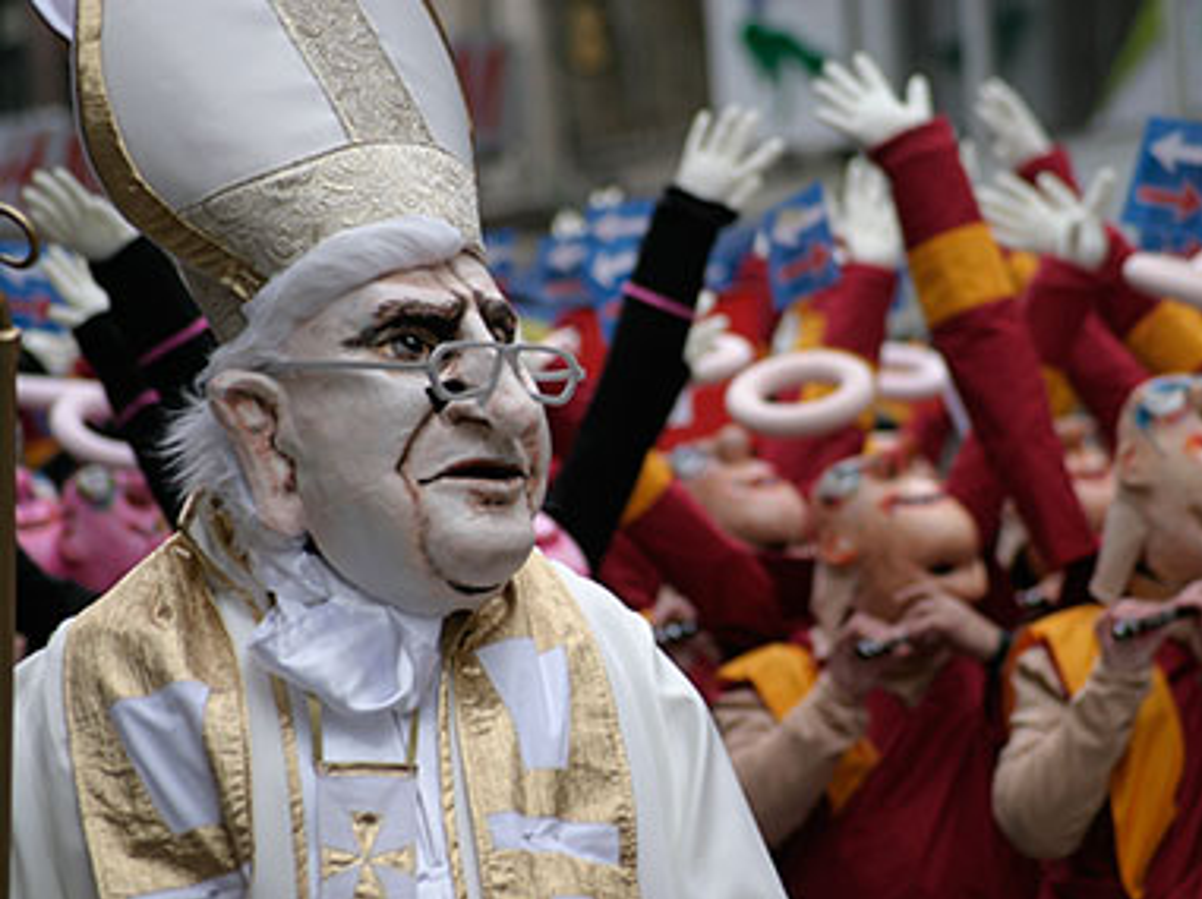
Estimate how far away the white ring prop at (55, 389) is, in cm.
953.9
